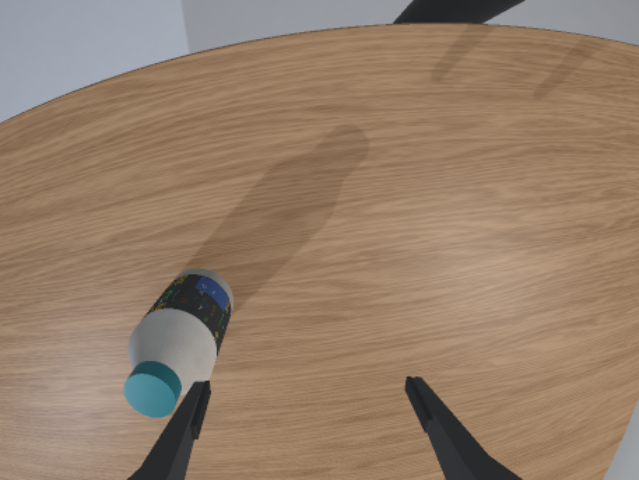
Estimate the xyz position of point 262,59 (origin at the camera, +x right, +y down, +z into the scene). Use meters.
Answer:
(-0.040, -0.134, 0.258)

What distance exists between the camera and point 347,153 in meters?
0.281

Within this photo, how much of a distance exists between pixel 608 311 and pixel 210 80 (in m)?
0.456

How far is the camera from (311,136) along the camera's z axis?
27.6cm

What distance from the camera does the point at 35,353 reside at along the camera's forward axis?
304 millimetres

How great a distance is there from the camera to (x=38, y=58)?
0.977 m

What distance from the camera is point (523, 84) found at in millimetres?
275

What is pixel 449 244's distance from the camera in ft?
0.998

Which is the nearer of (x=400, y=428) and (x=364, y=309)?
(x=364, y=309)

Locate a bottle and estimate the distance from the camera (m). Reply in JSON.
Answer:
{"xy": [178, 342], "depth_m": 0.198}

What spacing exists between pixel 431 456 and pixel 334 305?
0.226 metres

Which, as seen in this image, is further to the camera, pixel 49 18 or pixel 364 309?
pixel 49 18

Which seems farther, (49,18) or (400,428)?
(49,18)

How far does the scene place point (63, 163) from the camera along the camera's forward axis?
0.263 m

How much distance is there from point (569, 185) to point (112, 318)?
17.09 inches

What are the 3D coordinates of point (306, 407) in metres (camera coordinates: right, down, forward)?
(-0.010, 0.158, 0.336)

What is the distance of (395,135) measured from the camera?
0.279 metres

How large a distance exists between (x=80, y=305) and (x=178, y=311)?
153mm
